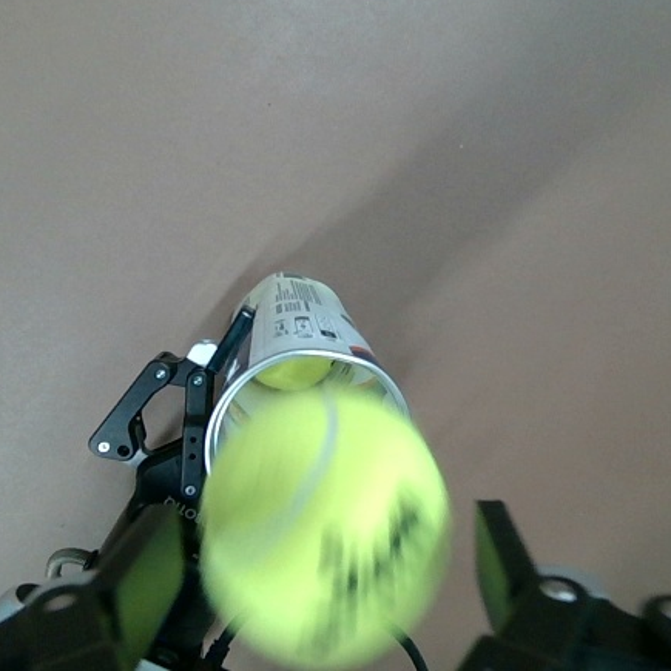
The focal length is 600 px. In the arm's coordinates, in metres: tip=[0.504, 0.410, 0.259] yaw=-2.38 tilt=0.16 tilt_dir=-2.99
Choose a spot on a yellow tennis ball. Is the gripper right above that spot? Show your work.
Yellow tennis ball: at (327, 526)
Where the gripper would land: (328, 520)
Error right in the picture: about -0.001 m
Error up in the picture: about 0.004 m
Picture right, in the arm's axes = (cos(yaw), sin(yaw)) = (cos(-2.38), sin(-2.38)) = (-0.724, -0.690)
Picture up, in the arm's axes = (-sin(yaw), cos(yaw)) = (0.690, -0.724)
Move = error right * picture right + error up * picture up = -0.001 * (-0.724, -0.690) + 0.004 * (0.690, -0.724) = (0.003, -0.002) m
Target = tip + move = (0.504, 0.410) + (0.003, -0.002) = (0.507, 0.408) m
Length of the move = sqrt(0.003^2 + (-0.002)^2) = 0.004 m
Lined up (within 0.02 m)? 0.004 < 0.02, so yes
